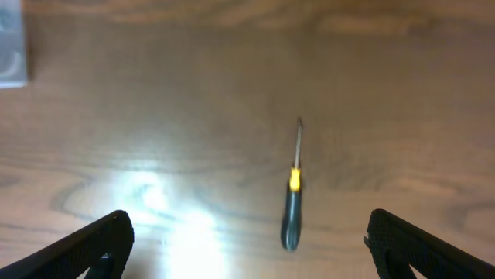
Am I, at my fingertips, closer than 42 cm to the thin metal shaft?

Yes.

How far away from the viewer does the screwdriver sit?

28.7 cm.

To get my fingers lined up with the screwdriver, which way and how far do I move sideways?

5.2 cm to the right.

